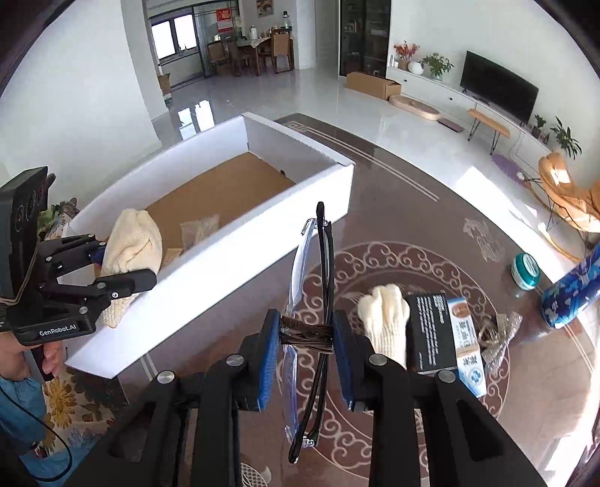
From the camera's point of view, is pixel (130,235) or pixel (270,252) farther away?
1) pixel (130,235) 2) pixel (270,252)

2) pixel (270,252)

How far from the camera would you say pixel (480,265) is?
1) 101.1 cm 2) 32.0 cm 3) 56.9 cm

2) 32.0 cm

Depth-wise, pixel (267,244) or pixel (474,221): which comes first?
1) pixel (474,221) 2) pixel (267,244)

2) pixel (267,244)

